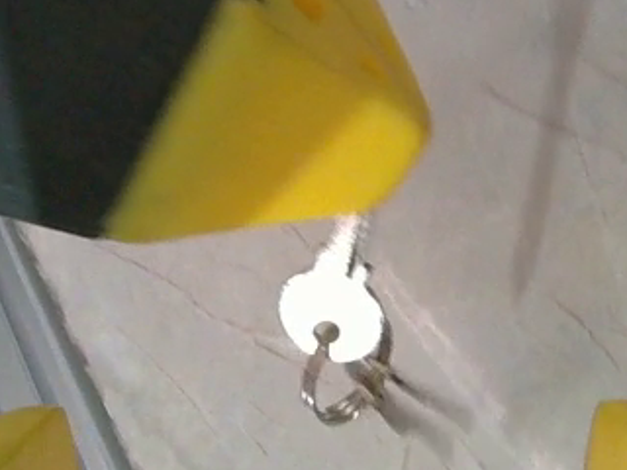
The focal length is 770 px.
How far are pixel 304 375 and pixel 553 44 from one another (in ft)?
0.323

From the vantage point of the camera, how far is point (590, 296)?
0.160 m

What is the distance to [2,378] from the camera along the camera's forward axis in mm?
297

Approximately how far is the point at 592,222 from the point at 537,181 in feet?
0.050

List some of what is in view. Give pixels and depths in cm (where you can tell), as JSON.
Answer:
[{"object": "small wire ring", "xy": [345, 390]}, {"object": "key", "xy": [330, 306], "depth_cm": 12.2}]

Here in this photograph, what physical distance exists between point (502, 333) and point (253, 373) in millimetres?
75

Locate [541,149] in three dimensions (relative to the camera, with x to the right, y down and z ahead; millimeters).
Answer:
(50, -19, 169)

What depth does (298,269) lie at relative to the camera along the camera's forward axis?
21.0 centimetres

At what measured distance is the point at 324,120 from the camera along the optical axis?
0.289 ft

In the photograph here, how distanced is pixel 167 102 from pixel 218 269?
5.94 inches

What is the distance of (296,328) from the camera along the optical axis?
0.411 feet

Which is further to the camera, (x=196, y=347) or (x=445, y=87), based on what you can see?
(x=196, y=347)

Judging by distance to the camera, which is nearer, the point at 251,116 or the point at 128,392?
the point at 251,116

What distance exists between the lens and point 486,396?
0.566 ft

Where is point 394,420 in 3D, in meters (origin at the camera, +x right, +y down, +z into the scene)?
(0.019, 0.043, 0.187)

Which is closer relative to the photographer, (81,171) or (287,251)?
(81,171)

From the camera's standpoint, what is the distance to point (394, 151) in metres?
0.098

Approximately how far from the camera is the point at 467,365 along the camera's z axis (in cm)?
17.6
